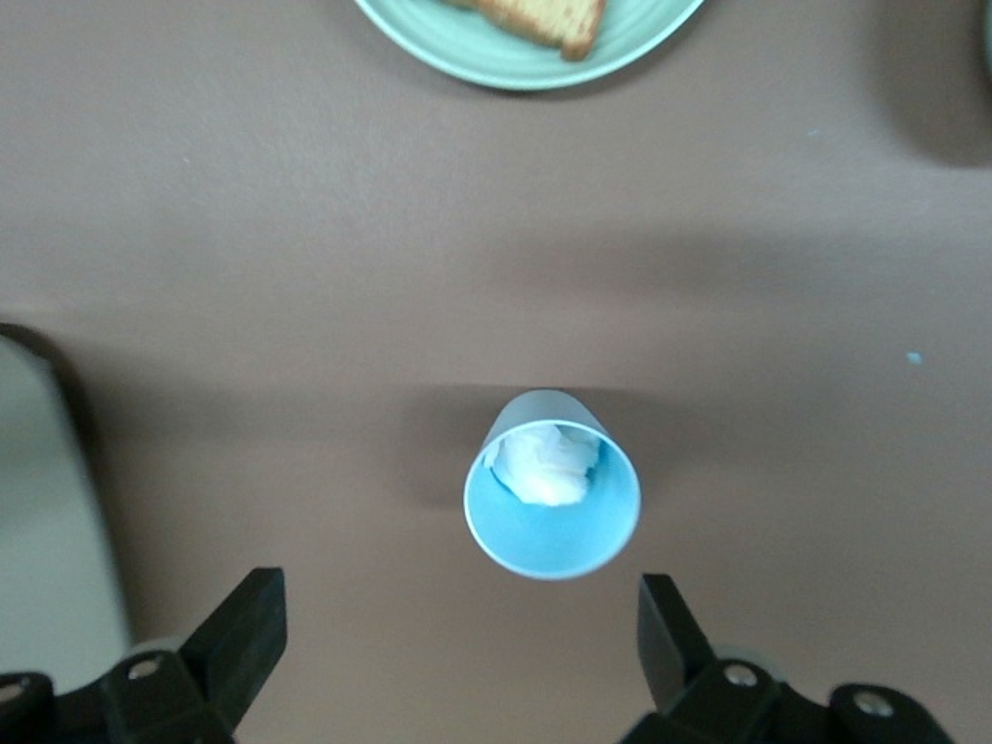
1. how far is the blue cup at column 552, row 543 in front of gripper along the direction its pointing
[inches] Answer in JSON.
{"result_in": 5.0}
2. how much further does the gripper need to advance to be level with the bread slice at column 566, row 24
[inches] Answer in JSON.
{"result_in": 5.0}
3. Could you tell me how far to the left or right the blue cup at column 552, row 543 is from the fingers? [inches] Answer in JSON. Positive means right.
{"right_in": 1.4}
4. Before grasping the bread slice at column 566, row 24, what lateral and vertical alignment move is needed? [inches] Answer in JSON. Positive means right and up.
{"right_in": 1.6, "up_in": 8.4}
